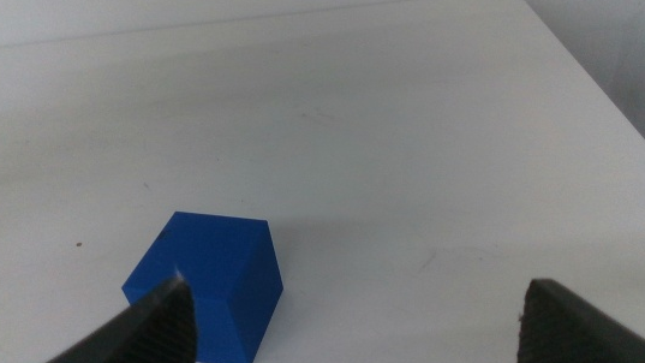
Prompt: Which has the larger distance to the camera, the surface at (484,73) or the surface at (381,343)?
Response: The surface at (484,73).

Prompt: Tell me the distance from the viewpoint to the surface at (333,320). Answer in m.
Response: Around 0.267 m.

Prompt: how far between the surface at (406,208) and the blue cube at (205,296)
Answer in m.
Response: Around 0.144 m.

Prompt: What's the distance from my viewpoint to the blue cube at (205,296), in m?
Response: Around 0.223 m.

